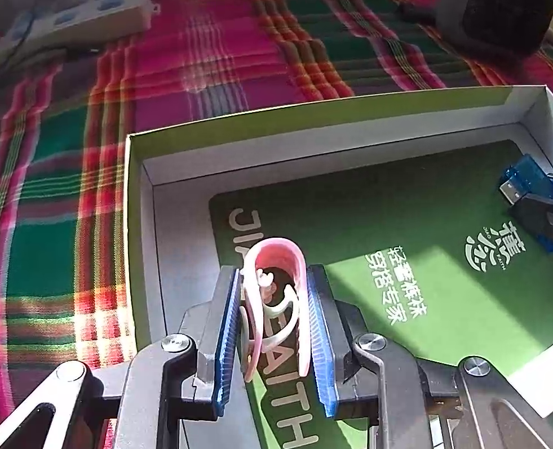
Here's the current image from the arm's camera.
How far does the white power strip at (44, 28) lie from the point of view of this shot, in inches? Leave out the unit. 7.8
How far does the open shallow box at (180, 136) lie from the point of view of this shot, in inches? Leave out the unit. 5.2
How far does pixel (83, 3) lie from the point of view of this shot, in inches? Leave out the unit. 8.4
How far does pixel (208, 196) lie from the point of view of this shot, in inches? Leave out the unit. 6.0
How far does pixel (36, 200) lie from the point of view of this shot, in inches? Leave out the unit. 5.8
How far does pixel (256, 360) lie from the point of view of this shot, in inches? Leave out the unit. 4.2
